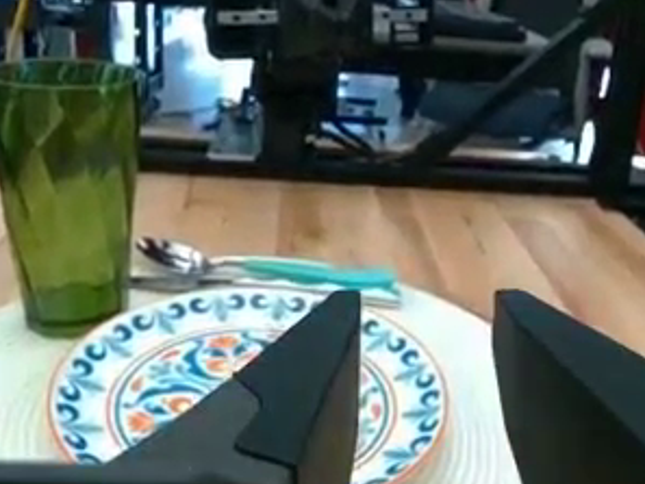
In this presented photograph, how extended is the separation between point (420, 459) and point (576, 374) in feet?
0.89

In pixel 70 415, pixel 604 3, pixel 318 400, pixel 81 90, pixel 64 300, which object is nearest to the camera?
pixel 318 400

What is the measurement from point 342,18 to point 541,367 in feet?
1.55

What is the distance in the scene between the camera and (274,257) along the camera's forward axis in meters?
0.57

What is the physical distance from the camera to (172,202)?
698 millimetres

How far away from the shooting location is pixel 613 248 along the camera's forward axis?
647mm

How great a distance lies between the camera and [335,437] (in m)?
0.08

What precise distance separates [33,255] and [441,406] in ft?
0.84

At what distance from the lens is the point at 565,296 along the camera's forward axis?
54.4 cm

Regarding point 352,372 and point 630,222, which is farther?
point 630,222

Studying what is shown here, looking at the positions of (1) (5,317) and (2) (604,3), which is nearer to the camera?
(1) (5,317)

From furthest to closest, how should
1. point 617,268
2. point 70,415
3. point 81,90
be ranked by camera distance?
point 617,268 → point 81,90 → point 70,415

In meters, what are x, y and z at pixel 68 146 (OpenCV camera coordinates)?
(-0.143, -0.055, 0.405)

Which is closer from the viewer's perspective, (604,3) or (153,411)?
(153,411)

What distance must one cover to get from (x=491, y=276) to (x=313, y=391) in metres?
0.51

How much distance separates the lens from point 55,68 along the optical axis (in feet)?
1.45

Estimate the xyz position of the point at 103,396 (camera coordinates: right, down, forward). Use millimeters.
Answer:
(-113, 79, 377)

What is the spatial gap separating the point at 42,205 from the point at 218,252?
0.619 feet

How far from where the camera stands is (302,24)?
1.795 feet

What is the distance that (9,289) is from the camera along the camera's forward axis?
50.3 cm

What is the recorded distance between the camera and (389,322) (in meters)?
0.45

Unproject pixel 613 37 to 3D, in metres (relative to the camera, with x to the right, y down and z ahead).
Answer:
(0.315, -0.221, 0.728)

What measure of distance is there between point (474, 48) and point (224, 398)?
1073mm
